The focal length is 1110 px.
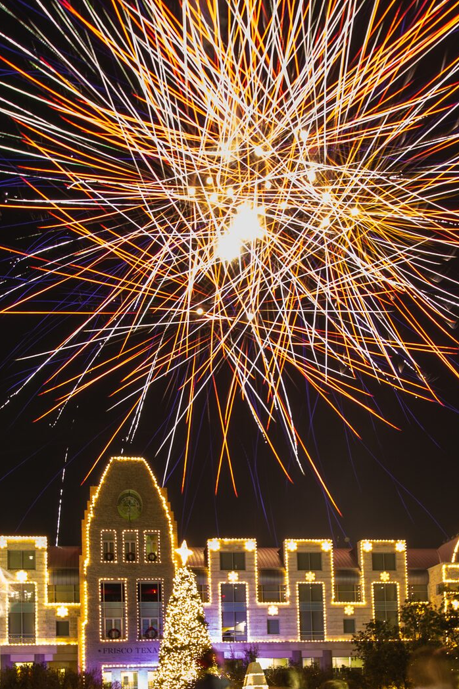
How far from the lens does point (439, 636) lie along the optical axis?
40.2 metres

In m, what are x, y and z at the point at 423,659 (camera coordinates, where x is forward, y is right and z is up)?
(6.06, 1.08, -1.74)

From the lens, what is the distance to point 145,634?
53253 mm

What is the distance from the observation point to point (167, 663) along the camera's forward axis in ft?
155

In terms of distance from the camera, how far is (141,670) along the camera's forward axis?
173 feet

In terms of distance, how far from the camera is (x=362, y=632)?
50098mm

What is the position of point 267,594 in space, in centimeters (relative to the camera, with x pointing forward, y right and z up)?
(5677, 198, -1293)

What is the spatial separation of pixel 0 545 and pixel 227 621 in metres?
11.9

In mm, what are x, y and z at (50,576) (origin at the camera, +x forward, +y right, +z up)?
(54658, -8841, -11506)

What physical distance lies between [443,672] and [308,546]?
52.5 m

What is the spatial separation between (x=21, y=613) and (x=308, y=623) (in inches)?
573

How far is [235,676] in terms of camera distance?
159 feet

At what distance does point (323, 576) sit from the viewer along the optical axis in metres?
57.6

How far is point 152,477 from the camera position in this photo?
180 feet

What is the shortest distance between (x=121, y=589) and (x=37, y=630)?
457cm

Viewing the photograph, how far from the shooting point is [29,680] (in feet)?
162

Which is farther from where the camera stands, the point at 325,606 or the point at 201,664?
the point at 325,606

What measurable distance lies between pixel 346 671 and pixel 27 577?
639 inches

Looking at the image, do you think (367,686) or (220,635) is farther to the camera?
(220,635)

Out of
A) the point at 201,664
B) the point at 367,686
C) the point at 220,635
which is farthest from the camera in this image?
the point at 220,635

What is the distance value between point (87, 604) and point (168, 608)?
19.2 feet

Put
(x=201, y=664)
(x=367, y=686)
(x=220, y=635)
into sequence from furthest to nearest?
(x=220, y=635) → (x=367, y=686) → (x=201, y=664)
